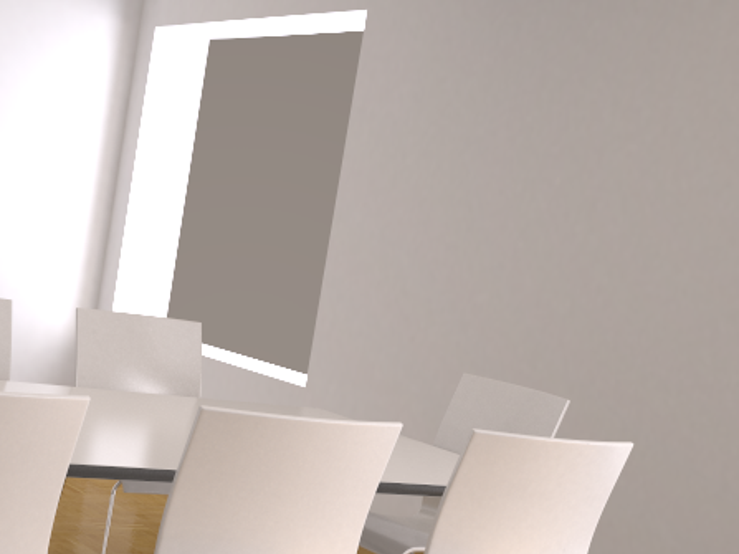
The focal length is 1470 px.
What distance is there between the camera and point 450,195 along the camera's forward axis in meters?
6.77

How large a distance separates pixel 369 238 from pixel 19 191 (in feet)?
9.73

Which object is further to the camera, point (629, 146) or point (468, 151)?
point (468, 151)

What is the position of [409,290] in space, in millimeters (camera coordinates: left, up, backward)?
(-182, -64, -6927)

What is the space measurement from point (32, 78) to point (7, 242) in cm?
104

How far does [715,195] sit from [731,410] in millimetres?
799

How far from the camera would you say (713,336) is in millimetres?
5461

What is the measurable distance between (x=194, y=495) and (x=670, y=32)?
3.67 metres

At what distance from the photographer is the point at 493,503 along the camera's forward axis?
3.17 m

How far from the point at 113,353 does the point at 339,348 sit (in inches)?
103

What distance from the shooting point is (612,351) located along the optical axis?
5.85m

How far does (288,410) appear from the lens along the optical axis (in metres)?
4.61

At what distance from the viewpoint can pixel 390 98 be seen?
723 cm

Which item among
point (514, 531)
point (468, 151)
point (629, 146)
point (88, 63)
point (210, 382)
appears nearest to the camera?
point (514, 531)

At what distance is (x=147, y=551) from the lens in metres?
5.49

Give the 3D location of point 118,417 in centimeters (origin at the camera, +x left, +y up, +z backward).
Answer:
(66, -37, -381)

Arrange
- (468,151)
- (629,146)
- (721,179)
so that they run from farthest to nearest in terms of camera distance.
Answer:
1. (468,151)
2. (629,146)
3. (721,179)

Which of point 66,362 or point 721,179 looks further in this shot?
point 66,362

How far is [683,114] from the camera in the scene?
5719mm

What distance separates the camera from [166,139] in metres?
9.48

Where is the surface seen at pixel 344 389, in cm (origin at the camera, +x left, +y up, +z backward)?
(12, -56, -724)

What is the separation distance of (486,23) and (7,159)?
12.1 feet
